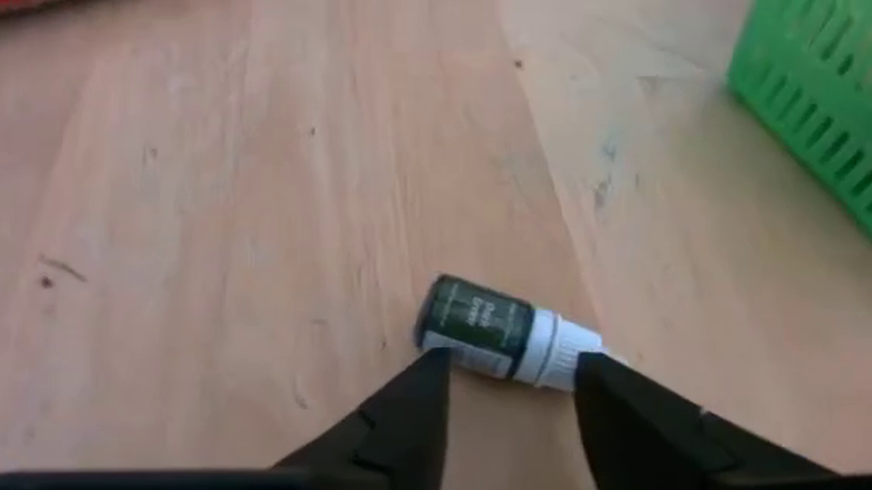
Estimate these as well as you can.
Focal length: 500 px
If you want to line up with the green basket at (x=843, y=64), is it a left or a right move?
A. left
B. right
B.

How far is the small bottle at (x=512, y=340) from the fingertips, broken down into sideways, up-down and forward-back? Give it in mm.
Right: 1 millimetre; up: 5 millimetres; forward: 3 millimetres

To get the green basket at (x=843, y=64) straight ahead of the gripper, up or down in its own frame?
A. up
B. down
A.

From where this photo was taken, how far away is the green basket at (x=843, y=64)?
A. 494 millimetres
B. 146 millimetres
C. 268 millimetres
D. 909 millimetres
B.

